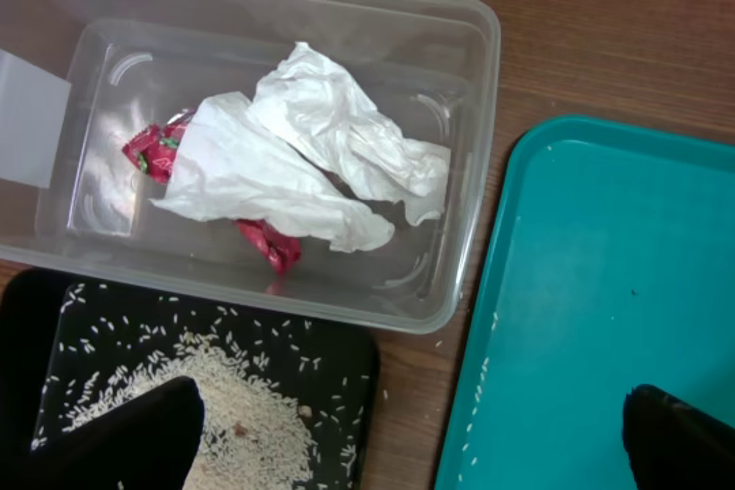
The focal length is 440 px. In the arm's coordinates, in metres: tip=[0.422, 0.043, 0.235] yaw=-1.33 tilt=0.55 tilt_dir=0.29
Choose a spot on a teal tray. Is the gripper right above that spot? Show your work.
Teal tray: pixel (666, 281)
Spot straight below the gripper: (420, 335)
Gap right in the image ≈ 0.179 m
Gap up in the image ≈ 0.030 m
Image right, in the arm's axes = (cos(yaw), sin(yaw)) = (cos(-1.33), sin(-1.33)) = (0.238, -0.971)
Image up, in the arm's axes = (-sin(yaw), cos(yaw)) = (0.971, 0.238)
Move = gap right * image right + gap up * image up = 0.179 * (0.238, -0.971) + 0.030 * (0.971, 0.238) = (0.072, -0.167) m
Goal = tip + move = (0.422, 0.043) + (0.072, -0.167) = (0.494, -0.124) m
Length of the move = sqrt(0.072^2 + (-0.167)^2) = 0.182 m
Lined up (within 0.02 m)? 0.182 >= 0.02, so no
